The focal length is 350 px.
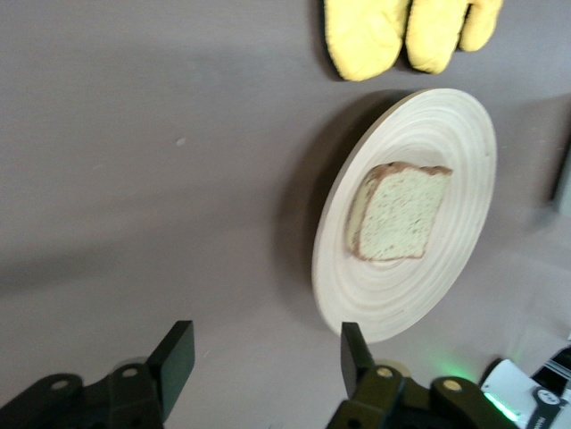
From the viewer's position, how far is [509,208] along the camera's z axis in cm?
62.0

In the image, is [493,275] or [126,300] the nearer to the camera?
[126,300]

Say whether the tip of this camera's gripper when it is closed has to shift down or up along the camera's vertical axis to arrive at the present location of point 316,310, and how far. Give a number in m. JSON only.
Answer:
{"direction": "down", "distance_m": 0.046}

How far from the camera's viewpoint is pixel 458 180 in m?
0.436

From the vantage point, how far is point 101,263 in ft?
0.817

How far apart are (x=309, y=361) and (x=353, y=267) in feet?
0.465

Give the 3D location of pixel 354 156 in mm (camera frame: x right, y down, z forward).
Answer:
(57, -53, 297)

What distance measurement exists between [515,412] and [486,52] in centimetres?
82.6

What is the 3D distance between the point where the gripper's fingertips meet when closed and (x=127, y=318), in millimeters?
163

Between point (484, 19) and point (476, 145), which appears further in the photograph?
point (476, 145)

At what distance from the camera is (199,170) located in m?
0.268

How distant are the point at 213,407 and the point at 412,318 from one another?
27.3cm

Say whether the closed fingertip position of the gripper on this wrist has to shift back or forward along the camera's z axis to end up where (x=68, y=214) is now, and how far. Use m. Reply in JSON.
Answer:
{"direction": "forward", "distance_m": 0.063}

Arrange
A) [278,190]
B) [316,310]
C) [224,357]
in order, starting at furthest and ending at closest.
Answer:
[316,310]
[224,357]
[278,190]

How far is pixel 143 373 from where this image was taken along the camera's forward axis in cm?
11.3

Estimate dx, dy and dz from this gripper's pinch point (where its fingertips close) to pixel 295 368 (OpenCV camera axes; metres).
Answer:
(0.019, 0.121, 0.256)

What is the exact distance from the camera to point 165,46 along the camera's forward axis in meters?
0.227

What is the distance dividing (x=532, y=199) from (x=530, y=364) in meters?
0.732

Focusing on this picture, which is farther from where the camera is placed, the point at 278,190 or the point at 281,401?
the point at 281,401

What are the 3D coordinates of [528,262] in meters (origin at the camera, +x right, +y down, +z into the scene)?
(0.540, 0.099, 0.771)

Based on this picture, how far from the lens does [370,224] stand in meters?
0.348

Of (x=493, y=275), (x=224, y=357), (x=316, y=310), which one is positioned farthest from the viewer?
(x=493, y=275)

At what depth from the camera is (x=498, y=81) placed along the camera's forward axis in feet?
1.524

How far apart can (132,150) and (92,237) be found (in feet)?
0.219

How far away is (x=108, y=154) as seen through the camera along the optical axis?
0.750 feet

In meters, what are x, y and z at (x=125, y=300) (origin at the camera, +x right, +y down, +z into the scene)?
(-0.127, 0.064, 0.268)

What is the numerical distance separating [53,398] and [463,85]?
48.2cm
